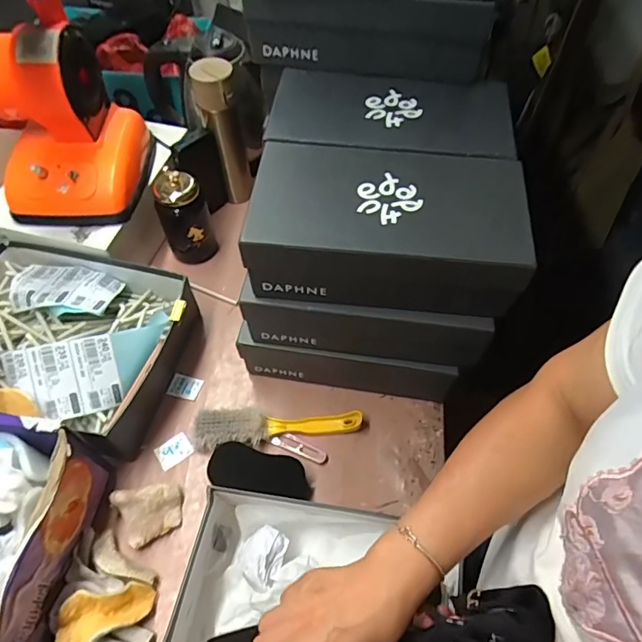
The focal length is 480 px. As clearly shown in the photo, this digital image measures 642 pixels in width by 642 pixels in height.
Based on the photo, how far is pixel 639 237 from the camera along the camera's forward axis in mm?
902

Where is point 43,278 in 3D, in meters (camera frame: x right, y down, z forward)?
(-0.408, -0.061, 0.735)

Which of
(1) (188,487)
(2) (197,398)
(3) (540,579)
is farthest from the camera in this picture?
(2) (197,398)

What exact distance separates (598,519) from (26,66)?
78.2cm

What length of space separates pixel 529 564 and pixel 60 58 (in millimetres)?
764

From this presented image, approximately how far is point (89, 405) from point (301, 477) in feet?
0.974

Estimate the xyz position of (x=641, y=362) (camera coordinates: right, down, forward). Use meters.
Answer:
(0.193, 0.026, 0.283)

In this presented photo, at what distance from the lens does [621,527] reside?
0.788 ft

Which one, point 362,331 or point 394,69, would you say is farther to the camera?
point 394,69

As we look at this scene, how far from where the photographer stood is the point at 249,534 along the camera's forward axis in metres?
0.570

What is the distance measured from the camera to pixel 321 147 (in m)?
0.560

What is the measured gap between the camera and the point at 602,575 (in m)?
0.250

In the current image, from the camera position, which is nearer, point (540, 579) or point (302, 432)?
point (540, 579)

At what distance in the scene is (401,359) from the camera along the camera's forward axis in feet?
2.052

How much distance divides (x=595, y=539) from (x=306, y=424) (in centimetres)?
45.6

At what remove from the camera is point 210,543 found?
0.569 m

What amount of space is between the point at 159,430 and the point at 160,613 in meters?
0.231

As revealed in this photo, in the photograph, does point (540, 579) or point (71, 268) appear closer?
point (540, 579)

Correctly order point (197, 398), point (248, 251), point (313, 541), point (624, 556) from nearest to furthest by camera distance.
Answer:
point (624, 556), point (248, 251), point (313, 541), point (197, 398)

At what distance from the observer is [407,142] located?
1.868 feet

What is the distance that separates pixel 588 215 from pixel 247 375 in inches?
28.07

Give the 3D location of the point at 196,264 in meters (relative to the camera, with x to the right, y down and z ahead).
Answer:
(-0.212, -0.095, 0.844)

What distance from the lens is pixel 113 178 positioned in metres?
0.725
